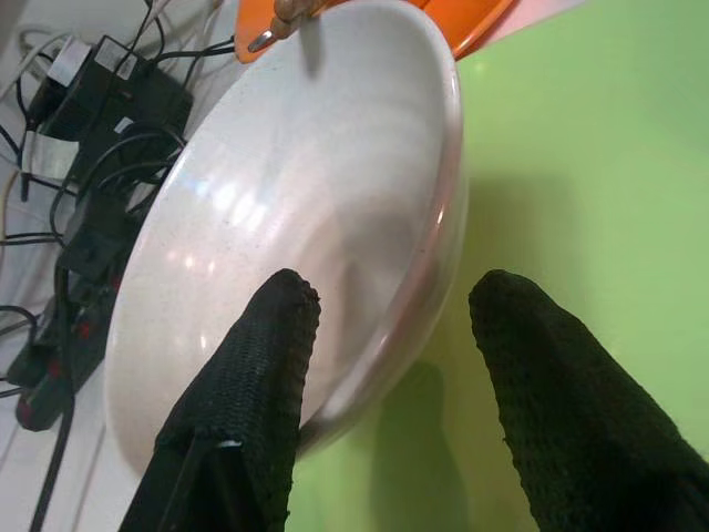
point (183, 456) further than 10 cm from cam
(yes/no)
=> No
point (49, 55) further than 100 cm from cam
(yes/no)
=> No
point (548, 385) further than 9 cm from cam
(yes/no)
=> No
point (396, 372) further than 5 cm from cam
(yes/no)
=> Yes
